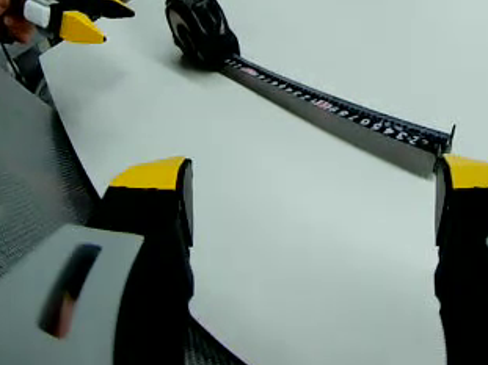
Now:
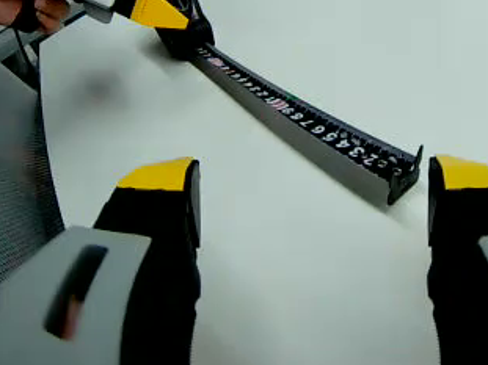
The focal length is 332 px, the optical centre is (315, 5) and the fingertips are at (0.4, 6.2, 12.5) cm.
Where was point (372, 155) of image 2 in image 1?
[414, 137]
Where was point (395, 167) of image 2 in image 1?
[435, 143]
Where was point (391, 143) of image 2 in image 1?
[427, 126]
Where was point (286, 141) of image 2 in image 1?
[334, 134]
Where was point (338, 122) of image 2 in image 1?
[380, 115]
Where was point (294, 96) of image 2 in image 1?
[335, 97]
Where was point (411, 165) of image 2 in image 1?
[447, 140]
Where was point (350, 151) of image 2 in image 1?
[396, 135]
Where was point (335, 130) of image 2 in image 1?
[378, 121]
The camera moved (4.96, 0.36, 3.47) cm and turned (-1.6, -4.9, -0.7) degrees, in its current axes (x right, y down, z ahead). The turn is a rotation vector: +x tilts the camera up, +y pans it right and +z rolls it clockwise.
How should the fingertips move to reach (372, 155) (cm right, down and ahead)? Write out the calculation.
Match in image 1: (414, 137)
Lens distortion: too large to triangulate
Estimated depth: about 15.2 cm
Right of the camera: about 2.8 cm
Down from the camera: about 7.5 cm
From the fingertips = (right, down, depth) - fingertips = (2.8, 7.5, 15.2) - (0.4, 6.2, 12.5) = (2.4, 1.3, 2.7) cm
Between the fingers? no
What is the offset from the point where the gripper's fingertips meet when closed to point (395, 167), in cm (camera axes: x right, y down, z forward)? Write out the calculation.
Match in image 1: (435, 143)
Lens distortion: too large to triangulate
Estimated depth: about 14.1 cm
Right of the camera: about 3.8 cm
Down from the camera: about 7.7 cm
From the fingertips = (right, down, depth) - fingertips = (3.8, 7.7, 14.1) - (0.4, 6.2, 12.5) = (3.4, 1.5, 1.6) cm
Between the fingers? no
